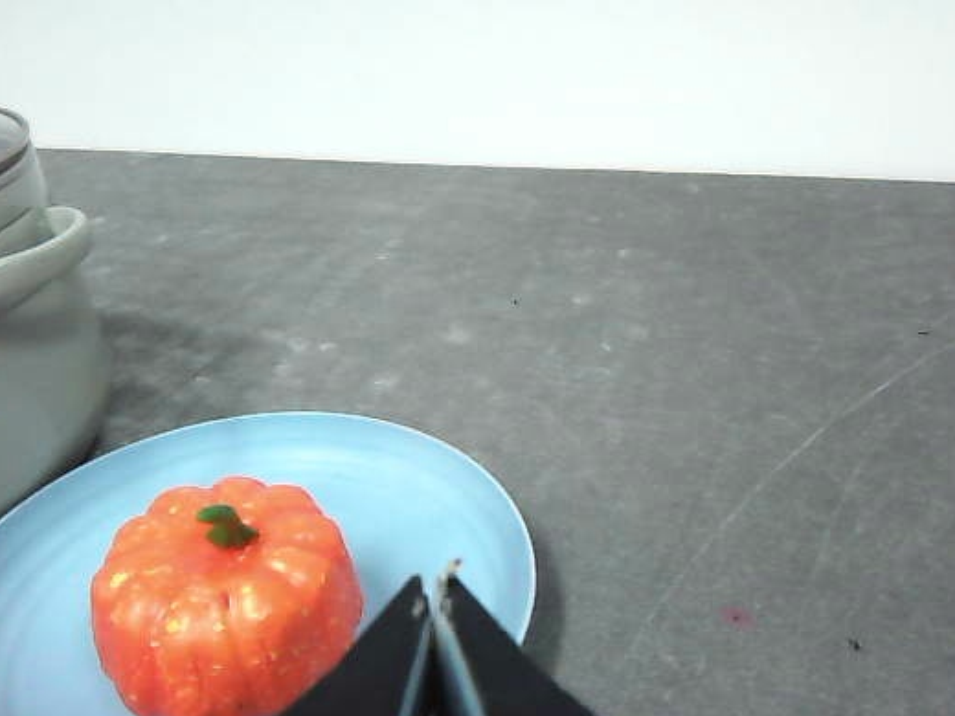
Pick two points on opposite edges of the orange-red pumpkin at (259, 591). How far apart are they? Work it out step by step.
Actual size ~ 7.6 cm
Endpoints: (95, 646), (351, 561)
Size in pixels = sqrt((351 - 95)**2 + (646 - 561)**2) = 270 px
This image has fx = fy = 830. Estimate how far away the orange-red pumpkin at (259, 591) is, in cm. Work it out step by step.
Distance from the camera = focal length * actual size / size in pixels = 830 * 7.6 / 270 = 23.4 cm
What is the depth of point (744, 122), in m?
0.68
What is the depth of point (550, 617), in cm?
29.1
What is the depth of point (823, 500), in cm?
33.6
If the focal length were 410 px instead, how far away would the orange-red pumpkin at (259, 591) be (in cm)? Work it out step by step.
Distance from the camera = focal length * actual size / size in pixels = 410 * 7.6 / 270 = 11.5 cm
